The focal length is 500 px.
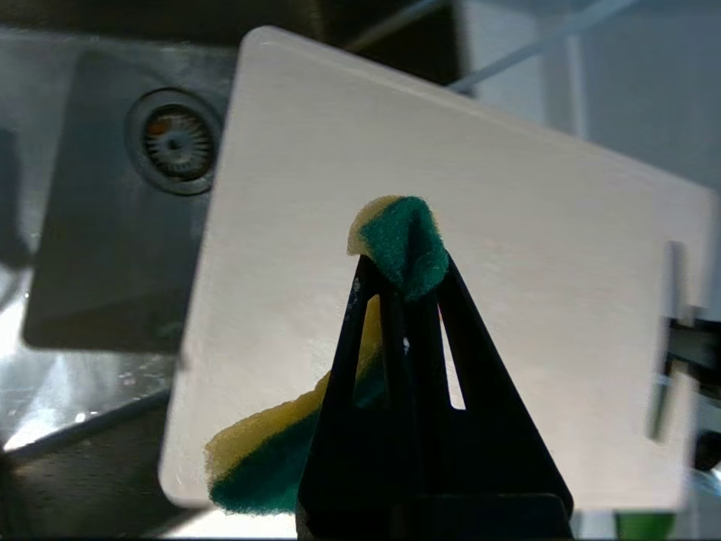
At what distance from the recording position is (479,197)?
332 millimetres

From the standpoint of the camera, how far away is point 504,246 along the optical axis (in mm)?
339

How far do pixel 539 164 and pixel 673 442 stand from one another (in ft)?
0.841

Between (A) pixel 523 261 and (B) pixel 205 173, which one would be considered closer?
(A) pixel 523 261

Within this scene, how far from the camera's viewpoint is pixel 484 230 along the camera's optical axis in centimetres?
33.3

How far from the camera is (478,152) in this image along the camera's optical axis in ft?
1.093

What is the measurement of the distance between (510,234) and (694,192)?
7.60 inches

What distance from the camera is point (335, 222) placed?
11.69 inches

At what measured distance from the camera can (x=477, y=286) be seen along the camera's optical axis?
0.332 m

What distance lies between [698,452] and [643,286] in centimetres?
14.3

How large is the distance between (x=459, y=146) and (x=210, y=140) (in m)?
0.377

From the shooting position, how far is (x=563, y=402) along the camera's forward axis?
359mm

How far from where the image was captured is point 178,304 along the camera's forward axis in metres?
0.562

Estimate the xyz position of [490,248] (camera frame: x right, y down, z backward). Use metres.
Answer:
(0.088, -0.015, -0.335)

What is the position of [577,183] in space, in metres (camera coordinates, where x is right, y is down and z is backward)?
(0.159, -0.064, -0.363)

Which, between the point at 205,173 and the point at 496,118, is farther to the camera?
the point at 205,173

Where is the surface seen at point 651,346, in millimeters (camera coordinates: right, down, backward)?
(234, 61, -395)

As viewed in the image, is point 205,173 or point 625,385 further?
point 205,173

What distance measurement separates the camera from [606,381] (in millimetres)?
379

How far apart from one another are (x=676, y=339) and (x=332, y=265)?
296 millimetres

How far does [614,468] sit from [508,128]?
0.267 metres
